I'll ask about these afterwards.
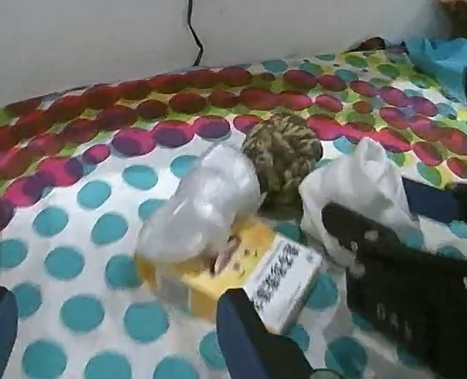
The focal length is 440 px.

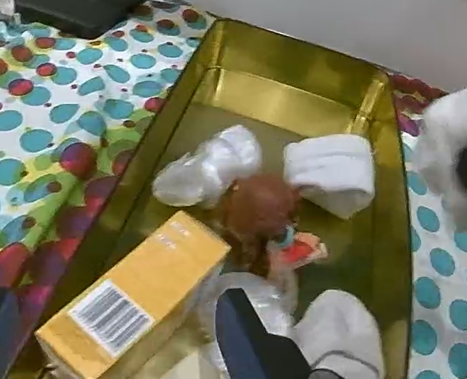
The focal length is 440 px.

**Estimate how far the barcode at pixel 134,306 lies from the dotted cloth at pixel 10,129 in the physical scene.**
about 18.9 centimeters

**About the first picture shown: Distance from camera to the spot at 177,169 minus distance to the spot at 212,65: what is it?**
about -9.5 centimeters

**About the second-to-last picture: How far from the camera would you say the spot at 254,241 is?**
about 21.7 centimeters

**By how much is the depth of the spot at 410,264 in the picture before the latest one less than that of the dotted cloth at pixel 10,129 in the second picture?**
11.2 centimeters

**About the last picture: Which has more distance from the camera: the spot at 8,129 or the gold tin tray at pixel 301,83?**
the gold tin tray at pixel 301,83

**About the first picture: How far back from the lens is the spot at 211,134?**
about 31.3 centimeters

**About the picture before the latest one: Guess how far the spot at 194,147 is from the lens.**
about 30.3 centimeters

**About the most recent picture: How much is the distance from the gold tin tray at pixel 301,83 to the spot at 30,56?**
about 23.1 centimeters

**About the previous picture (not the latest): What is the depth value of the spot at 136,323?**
about 21.0 centimeters

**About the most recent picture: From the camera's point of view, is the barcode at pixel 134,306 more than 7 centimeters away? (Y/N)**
Y

